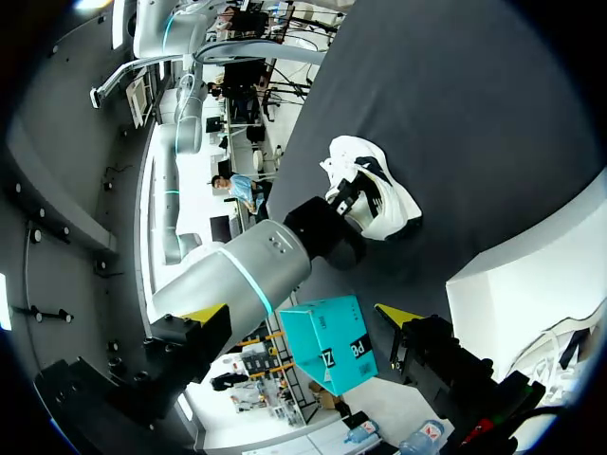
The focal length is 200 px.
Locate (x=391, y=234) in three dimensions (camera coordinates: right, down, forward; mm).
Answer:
(157, 4, 328)

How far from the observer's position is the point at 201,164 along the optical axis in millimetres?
3688

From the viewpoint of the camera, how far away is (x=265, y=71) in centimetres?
100.8

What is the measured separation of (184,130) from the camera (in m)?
0.533

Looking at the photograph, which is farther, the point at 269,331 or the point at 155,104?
the point at 155,104

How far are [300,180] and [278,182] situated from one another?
280mm

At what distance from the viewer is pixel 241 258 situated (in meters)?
0.194

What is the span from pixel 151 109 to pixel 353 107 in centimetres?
527.5

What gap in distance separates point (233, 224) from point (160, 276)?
64.16 inches

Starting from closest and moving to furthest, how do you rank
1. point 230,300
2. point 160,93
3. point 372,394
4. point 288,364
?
point 230,300 < point 372,394 < point 288,364 < point 160,93

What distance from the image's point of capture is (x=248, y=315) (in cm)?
18.4

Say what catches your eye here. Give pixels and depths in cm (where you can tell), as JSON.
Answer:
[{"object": "white shoebox", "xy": [531, 283]}, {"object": "teal box", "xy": [333, 341], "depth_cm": 48.8}]

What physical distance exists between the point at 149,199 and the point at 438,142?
4.244 meters

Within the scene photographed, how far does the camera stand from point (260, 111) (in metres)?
3.685

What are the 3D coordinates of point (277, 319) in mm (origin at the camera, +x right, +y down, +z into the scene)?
(-418, 1499, 3181)

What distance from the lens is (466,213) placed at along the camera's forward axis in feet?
0.790

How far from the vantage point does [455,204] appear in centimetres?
25.7

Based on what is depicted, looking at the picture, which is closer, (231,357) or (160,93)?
(231,357)
